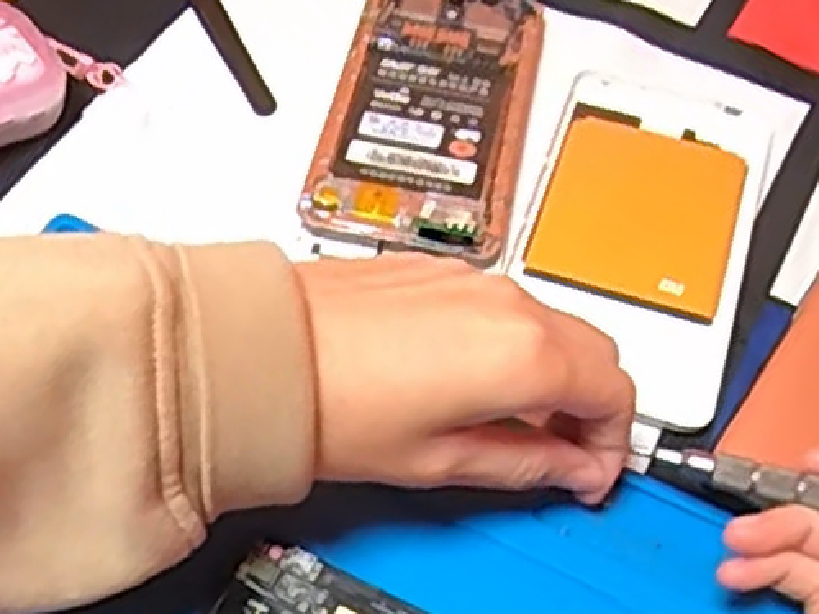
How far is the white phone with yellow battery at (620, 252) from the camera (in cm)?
39.3
